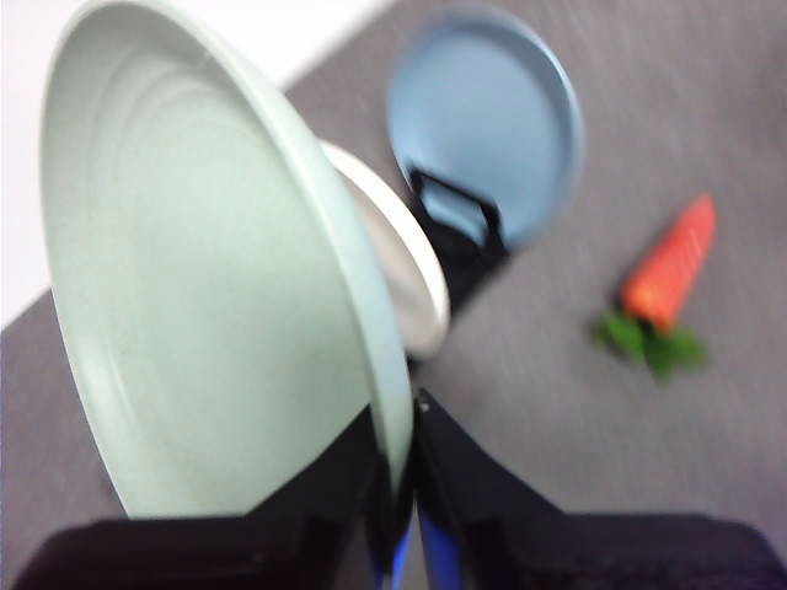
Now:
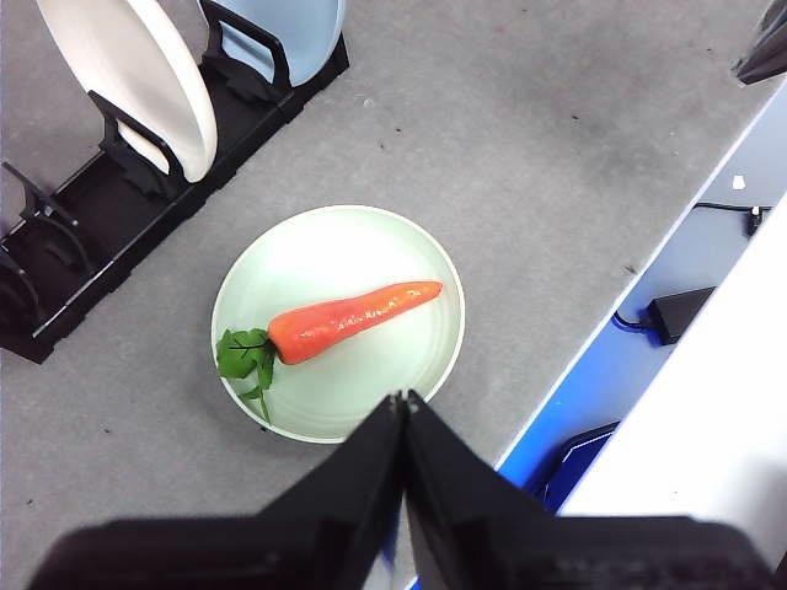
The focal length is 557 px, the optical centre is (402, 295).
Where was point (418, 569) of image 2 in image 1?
on the gripper
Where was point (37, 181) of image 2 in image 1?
hidden
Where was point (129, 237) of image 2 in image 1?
hidden
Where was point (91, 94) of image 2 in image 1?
hidden
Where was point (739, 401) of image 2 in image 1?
out of view
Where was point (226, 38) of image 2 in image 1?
[429, 196]
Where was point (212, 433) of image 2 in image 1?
out of view
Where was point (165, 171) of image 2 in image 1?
hidden
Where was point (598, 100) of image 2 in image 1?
out of view
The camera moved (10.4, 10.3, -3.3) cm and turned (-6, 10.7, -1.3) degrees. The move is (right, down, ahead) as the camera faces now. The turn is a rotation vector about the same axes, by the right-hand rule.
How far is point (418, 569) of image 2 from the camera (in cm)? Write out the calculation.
Same point in image 1: it moves with the camera, so can't triangulate
Depth ≈ 10.4 cm
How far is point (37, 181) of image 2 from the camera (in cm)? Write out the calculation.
Same point in image 1: hidden, so can't triangulate
Depth ≈ 55.9 cm
